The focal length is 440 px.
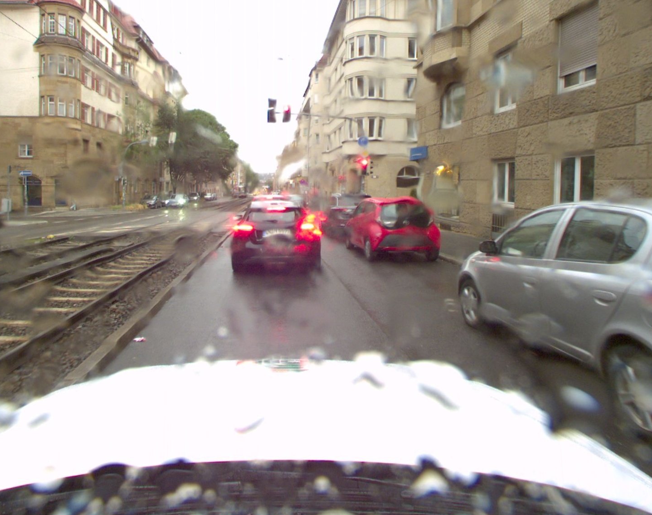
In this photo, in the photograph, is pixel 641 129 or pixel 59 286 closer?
pixel 59 286

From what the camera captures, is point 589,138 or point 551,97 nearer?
point 589,138

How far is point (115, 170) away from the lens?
42155 millimetres

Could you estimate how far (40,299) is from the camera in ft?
21.6

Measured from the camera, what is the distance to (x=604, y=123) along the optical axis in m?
9.47

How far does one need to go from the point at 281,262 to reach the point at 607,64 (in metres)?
7.62

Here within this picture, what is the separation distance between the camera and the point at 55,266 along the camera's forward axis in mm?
8641

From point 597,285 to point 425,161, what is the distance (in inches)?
654

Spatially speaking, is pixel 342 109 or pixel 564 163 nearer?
pixel 564 163

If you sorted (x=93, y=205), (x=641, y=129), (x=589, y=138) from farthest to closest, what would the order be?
1. (x=93, y=205)
2. (x=589, y=138)
3. (x=641, y=129)

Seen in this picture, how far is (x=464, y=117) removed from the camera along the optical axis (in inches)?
610

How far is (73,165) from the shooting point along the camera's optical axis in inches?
1307

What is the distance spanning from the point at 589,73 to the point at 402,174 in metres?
30.3

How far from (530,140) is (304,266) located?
7.18m

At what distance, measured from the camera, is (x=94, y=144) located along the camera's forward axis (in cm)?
3705

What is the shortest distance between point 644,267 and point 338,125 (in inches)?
1606

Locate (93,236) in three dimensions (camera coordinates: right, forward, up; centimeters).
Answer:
(-812, 1435, 69)

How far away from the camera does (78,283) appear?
7705 mm

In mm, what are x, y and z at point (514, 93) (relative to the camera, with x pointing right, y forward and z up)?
(5300, 12962, 4714)

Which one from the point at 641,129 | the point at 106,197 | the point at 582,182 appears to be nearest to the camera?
the point at 641,129

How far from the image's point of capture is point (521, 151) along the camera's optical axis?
40.5 ft

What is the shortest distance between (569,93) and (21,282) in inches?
474

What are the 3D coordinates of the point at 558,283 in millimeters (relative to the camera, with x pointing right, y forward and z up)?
(1787, 3824, -171)
